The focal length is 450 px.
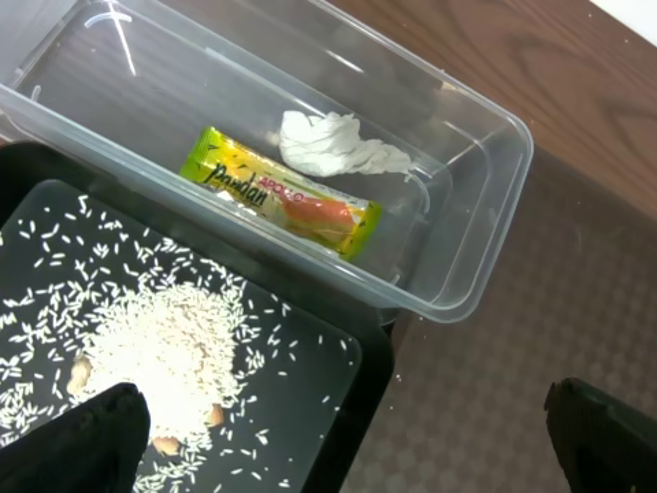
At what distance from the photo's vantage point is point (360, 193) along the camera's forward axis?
1.083ft

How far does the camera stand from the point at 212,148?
30.1cm

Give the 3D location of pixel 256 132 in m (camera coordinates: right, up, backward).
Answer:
(-0.053, 0.085, -0.332)

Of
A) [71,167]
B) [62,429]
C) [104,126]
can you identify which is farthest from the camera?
[104,126]

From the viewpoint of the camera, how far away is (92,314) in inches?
11.22

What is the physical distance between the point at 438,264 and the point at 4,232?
0.274 metres

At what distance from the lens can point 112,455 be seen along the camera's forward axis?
84 mm

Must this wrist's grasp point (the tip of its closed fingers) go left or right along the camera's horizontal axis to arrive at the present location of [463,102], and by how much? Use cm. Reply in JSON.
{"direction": "right", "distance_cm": 7.8}

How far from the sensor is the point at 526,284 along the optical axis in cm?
35.3

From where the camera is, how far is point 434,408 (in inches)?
12.53

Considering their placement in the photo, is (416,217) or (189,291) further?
(416,217)

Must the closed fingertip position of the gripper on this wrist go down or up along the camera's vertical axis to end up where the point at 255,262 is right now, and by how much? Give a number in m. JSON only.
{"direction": "up", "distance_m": 0.023}

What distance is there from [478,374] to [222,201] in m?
0.231

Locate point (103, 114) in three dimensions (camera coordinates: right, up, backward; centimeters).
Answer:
(-15.6, 9.2, -31.2)

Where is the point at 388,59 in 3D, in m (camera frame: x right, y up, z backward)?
(0.035, 0.110, -0.260)

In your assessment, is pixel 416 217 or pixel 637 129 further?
pixel 637 129

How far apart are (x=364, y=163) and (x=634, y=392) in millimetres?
292

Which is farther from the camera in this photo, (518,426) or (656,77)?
(656,77)

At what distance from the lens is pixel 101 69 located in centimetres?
31.7

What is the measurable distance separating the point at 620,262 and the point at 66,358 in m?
0.431

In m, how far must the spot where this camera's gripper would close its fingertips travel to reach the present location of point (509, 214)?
0.187

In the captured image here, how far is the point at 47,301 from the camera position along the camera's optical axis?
282mm

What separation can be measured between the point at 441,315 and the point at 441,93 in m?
0.133

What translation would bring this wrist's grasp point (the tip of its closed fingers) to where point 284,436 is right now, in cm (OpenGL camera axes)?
(-3.2, -9.2, -20.0)

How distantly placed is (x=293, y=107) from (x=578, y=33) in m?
0.298

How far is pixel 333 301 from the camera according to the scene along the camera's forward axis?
30.7 centimetres

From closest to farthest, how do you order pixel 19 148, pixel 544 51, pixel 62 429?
pixel 62 429 → pixel 19 148 → pixel 544 51
